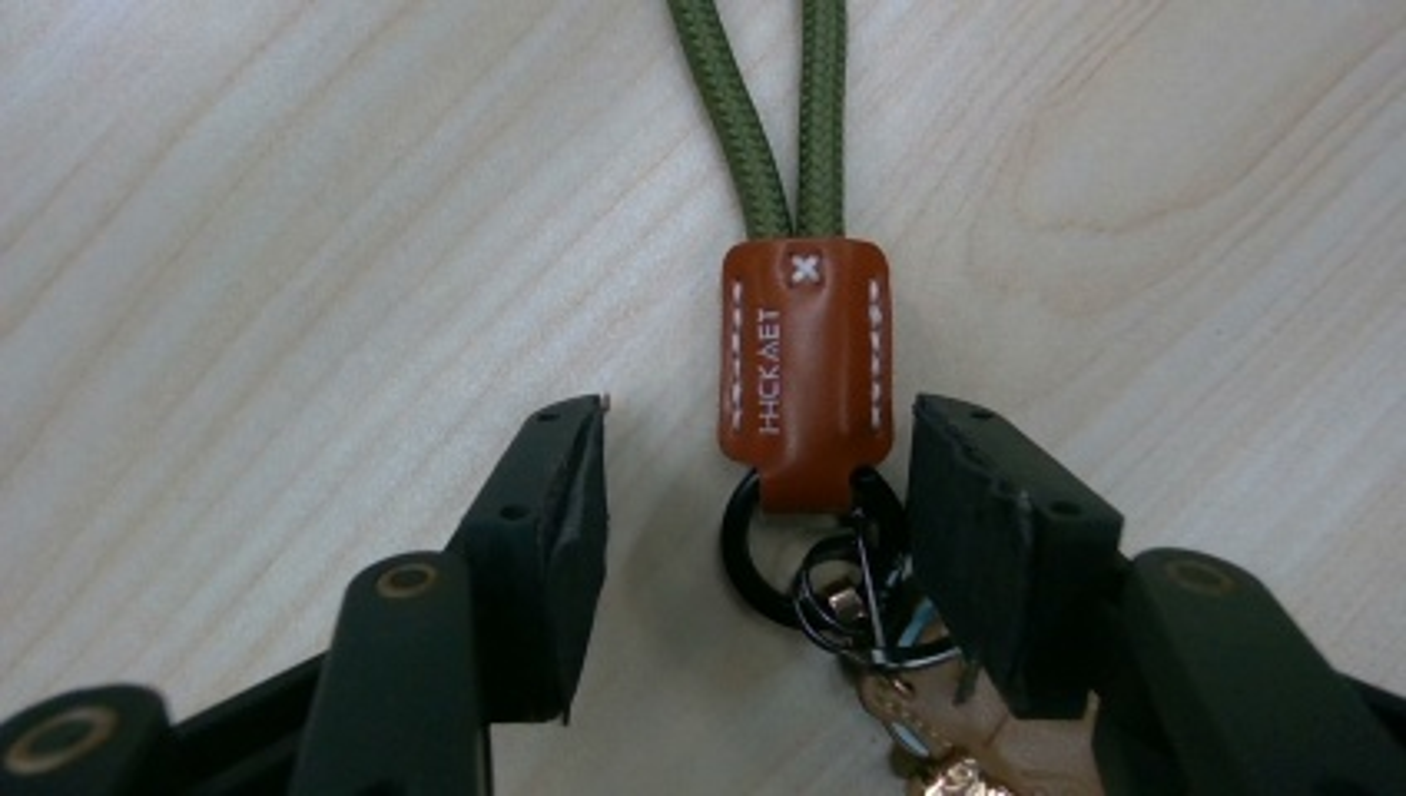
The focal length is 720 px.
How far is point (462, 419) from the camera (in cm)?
11.7
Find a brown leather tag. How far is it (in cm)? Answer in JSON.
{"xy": [807, 339], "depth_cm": 10.3}
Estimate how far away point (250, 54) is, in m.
0.119
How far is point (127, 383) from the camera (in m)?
0.118
